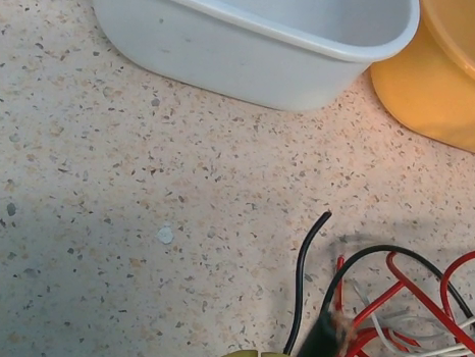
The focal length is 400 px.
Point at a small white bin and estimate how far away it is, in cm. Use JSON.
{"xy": [275, 45], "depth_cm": 16.5}
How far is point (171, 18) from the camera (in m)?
0.161
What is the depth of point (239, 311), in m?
0.180
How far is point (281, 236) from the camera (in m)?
0.201
